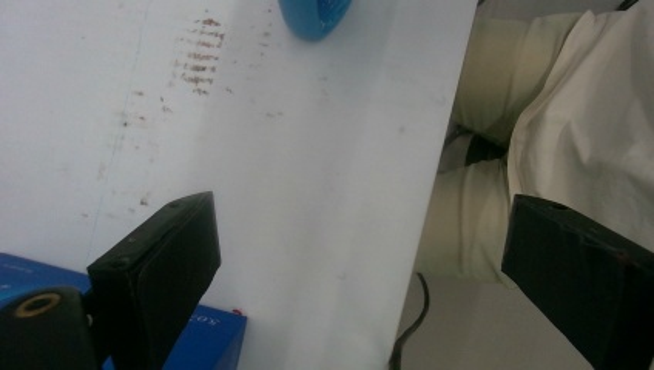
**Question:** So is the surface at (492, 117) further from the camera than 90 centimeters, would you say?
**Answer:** no

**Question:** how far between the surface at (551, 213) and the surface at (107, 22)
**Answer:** 40.1 centimeters

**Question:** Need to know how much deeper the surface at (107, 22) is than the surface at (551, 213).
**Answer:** 24.5 centimeters

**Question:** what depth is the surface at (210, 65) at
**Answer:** 32.1 centimeters

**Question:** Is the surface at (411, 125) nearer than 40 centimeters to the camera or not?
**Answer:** yes

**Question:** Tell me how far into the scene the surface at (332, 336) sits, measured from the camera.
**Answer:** 31.5 centimeters

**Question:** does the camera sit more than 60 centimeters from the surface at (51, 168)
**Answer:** no

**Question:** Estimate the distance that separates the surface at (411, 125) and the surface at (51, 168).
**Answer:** 35.1 centimeters

